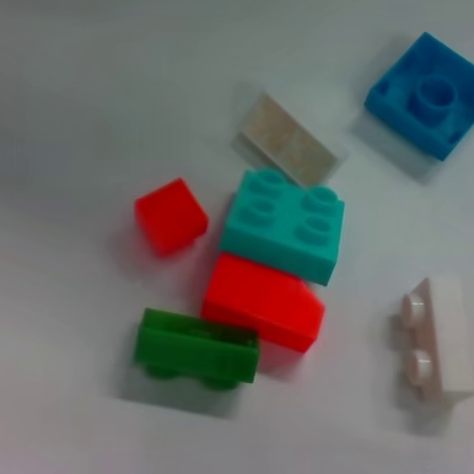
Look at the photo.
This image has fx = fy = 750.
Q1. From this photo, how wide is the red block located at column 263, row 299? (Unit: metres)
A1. 0.017m

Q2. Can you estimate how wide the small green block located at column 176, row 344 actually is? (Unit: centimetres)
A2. 1.6cm

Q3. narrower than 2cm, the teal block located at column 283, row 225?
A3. No

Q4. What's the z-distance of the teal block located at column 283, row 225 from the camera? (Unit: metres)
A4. 0.203m

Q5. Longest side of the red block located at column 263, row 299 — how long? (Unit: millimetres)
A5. 31mm

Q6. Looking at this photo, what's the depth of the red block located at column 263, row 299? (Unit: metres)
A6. 0.197m

